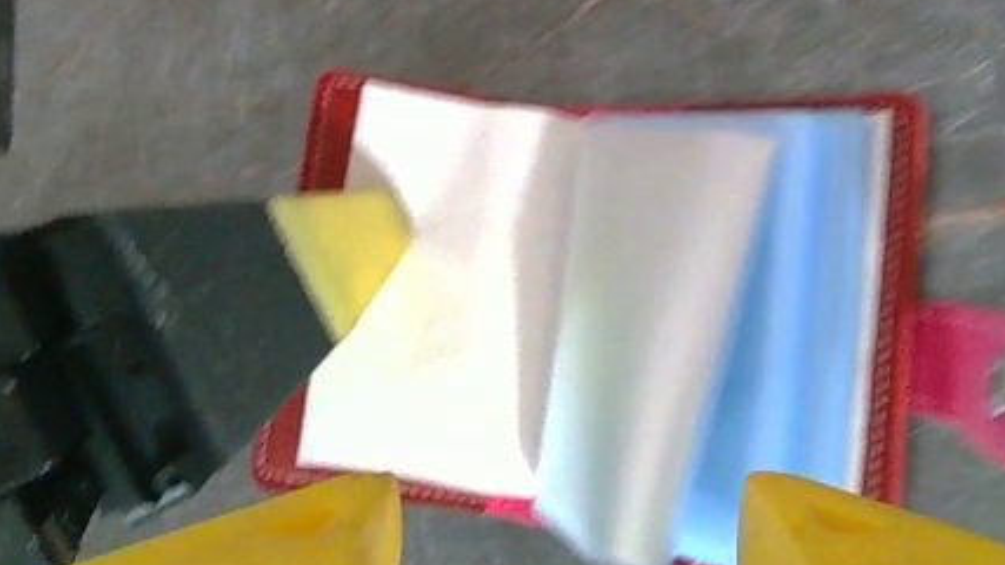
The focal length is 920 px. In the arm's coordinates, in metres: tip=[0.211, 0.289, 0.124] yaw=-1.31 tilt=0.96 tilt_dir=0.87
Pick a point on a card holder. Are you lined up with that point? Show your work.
Card holder: at (443, 323)
Going straight down, the gripper lands at: (935, 479)
Offset right in the picture ~ -0.115 m
Offset up in the picture ~ 0.036 m
Picture right, in the arm's axes = (cos(yaw), sin(yaw)) = (cos(-1.31), sin(-1.31)) = (0.258, -0.966)
Picture up, in the arm's axes = (-sin(yaw), cos(yaw)) = (0.966, 0.258)
Move = offset right * picture right + offset up * picture up = -0.115 * (0.258, -0.966) + 0.036 * (0.966, 0.258) = (0.005, 0.120) m
Goal = tip + move = (0.211, 0.289) + (0.005, 0.120) = (0.216, 0.409) m
Distance to move = sqrt(0.005**2 + 0.120**2) = 0.120 m
Lined up (within 0.02 m)? 0.120 >= 0.02, so no
